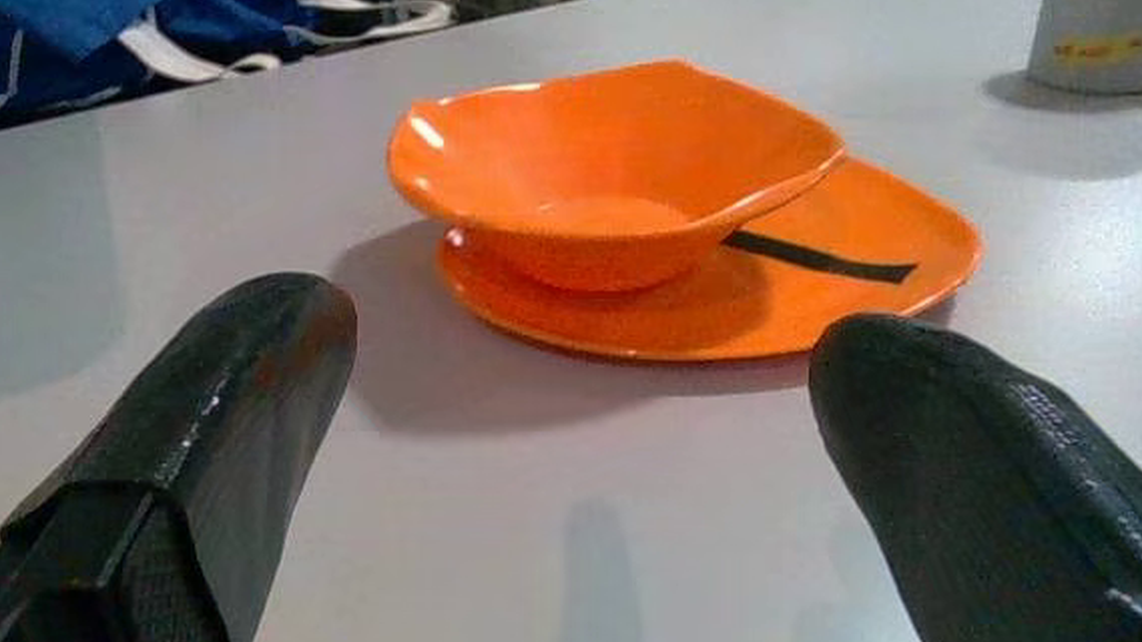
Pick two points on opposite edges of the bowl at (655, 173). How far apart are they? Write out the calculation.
Real size ~ 17.2 cm
Edges: (424, 211), (840, 143)
Apparent size = sqrt((840 - 424)**2 + (211 - 143)**2) = 422 px
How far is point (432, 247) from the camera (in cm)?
40.7
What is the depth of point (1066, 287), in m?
0.33
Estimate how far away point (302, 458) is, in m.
0.09
